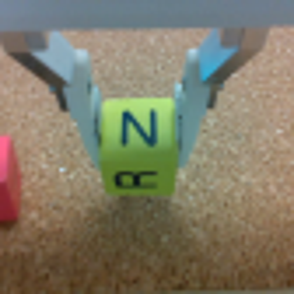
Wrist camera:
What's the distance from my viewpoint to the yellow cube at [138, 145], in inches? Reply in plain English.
In this image, the depth of the yellow cube at [138, 145] is roughly 7.5 in.
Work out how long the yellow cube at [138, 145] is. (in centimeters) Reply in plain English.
The overall length of the yellow cube at [138, 145] works out to 5.7 cm.
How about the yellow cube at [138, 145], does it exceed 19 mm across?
yes
